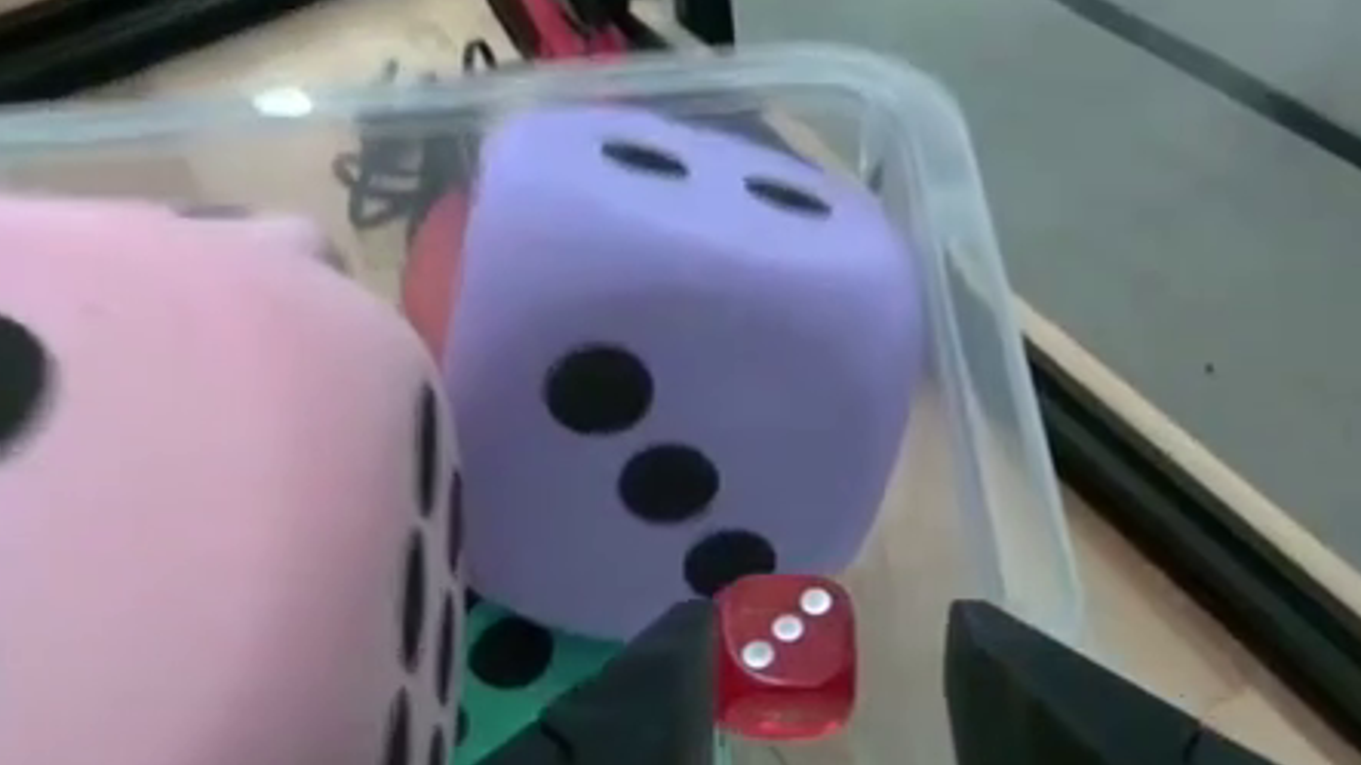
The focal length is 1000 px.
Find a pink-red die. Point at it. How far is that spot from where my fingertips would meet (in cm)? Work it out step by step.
Where the fingertips would meet: pixel (836, 638), depth ≈ 10.9 cm
Pink-red die: pixel (788, 649), depth ≈ 11.2 cm
Forward = object depth - fingertip depth = 11.2 - 10.9 = 0.3 cm
Right of the fingertips ≈ -0.5 cm
Down from the fingertips ≈ 0.2 cm
Total distance = sqrt(forward^2 + right^2 + down^2) = sqrt(0.3^2 + (-0.5)^2 + 0.2^2) = 0.6 cm
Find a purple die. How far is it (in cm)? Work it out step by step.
Pixel: (686, 351)
Edge pixels: (450, 345), (904, 420)
Apparent size = sqrt((904 - 450)^2 + (420 - 345)^2) = 460 px
Physical size ≈ 7.4 cm
Distance from the camera = focal length * physical size / apparent size = 1000 * 7.4 / 460 = 16.1 cm
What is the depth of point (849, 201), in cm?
18.4
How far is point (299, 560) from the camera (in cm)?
9.4
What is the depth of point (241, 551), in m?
0.092
